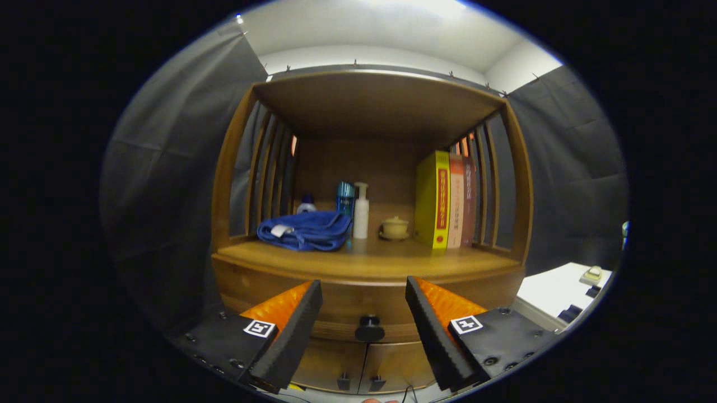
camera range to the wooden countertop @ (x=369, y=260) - 33.5cm.
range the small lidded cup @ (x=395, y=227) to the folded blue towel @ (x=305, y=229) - 28.5cm.
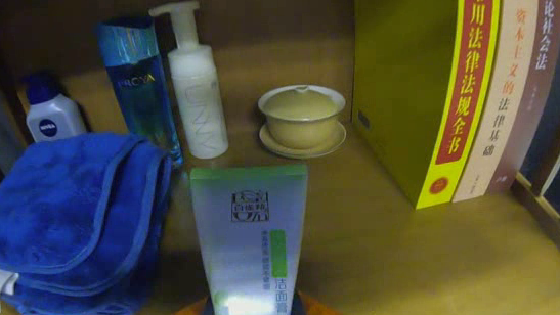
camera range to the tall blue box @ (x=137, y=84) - 29.4cm.
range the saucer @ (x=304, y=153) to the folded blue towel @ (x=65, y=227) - 26.3cm.
